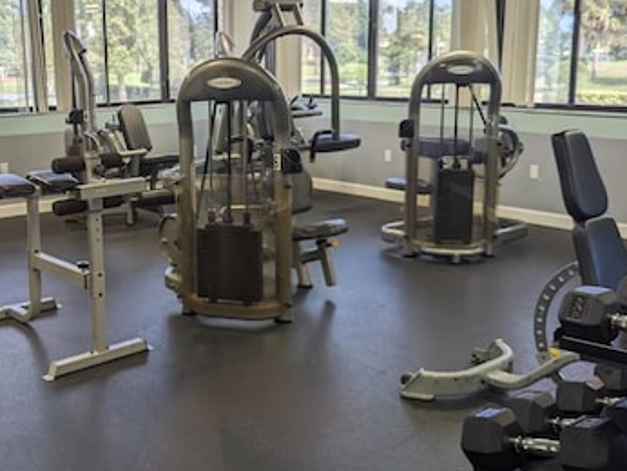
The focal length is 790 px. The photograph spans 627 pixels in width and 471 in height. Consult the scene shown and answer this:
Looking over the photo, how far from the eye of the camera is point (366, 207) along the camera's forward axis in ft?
25.5

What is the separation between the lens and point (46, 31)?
7.27 meters

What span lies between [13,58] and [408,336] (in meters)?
4.98

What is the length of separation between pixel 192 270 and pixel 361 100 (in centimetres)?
441

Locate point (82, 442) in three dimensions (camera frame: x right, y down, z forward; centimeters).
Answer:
(-90, 81, 301)

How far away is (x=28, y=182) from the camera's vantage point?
13.2 feet

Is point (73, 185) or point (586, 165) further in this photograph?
point (73, 185)

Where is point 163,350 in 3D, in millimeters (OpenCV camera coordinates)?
(-766, 589, 4011)

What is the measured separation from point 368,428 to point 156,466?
0.87 m

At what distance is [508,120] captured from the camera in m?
7.25

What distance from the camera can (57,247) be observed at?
6039mm

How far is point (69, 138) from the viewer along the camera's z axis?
7028mm

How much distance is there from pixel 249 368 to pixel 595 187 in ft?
5.77

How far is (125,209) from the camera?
7.19 meters

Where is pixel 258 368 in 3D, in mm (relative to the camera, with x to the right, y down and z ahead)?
(-269, 636, 3811)

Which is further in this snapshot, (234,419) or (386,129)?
(386,129)

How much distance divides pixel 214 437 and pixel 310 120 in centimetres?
623

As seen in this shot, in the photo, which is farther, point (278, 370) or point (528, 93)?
point (528, 93)

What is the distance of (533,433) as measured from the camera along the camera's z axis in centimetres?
201

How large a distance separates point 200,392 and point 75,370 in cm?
65

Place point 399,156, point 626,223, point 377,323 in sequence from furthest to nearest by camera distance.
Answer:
point 399,156 → point 626,223 → point 377,323

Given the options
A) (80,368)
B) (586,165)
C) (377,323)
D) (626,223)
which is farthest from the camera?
(626,223)

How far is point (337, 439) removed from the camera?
3133mm
